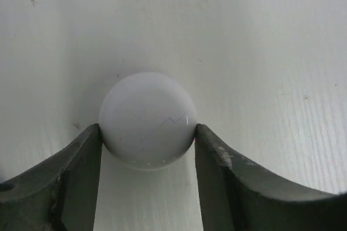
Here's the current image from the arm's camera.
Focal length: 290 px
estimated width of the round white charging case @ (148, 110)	0.05 m
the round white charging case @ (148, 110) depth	0.13 m
